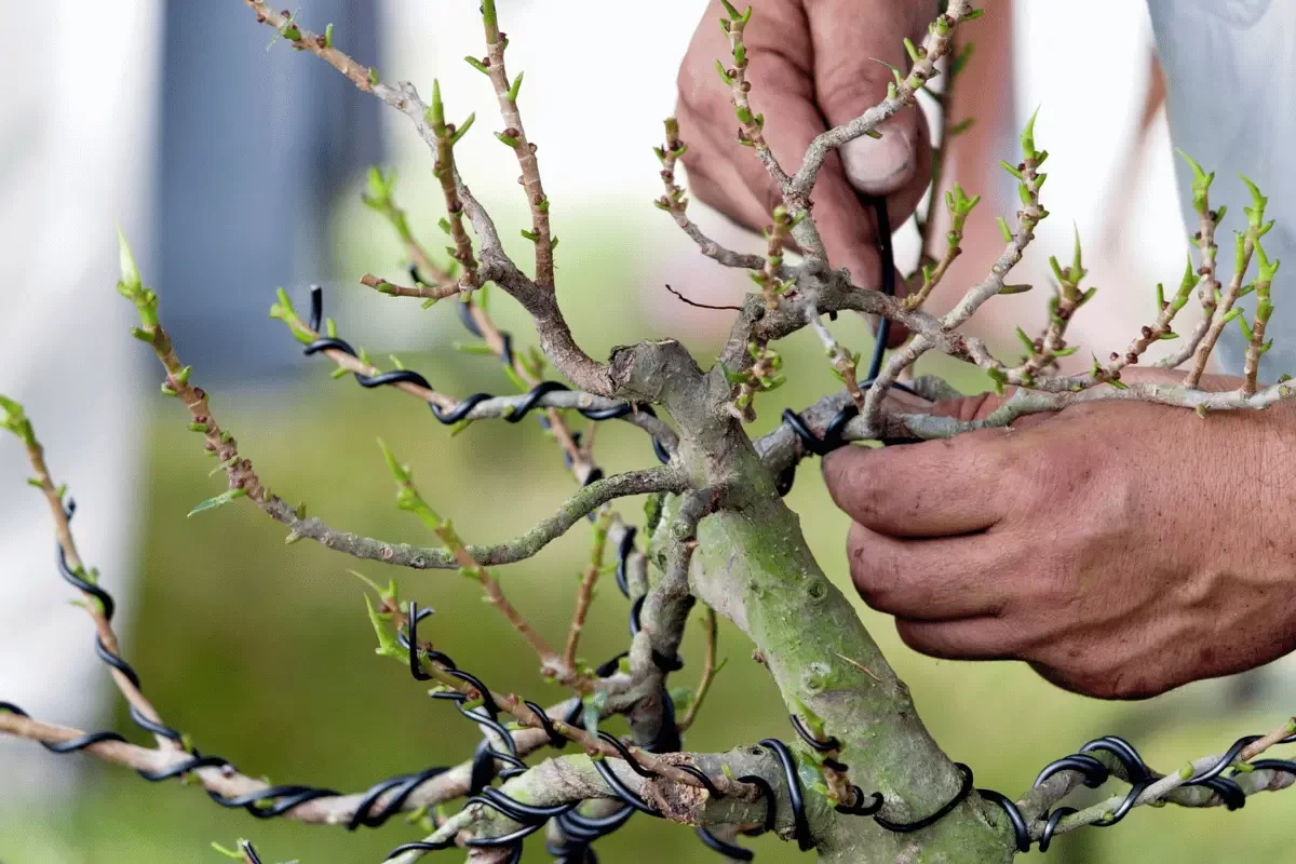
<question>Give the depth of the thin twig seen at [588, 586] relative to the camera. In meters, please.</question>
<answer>Approx. 0.305 m</answer>
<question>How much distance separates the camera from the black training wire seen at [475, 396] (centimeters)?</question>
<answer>Approx. 36.6 cm</answer>
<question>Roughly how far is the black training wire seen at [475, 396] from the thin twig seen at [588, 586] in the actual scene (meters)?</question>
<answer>Approx. 0.077 m</answer>
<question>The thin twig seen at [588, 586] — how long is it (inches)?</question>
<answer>Approx. 1.2 in</answer>
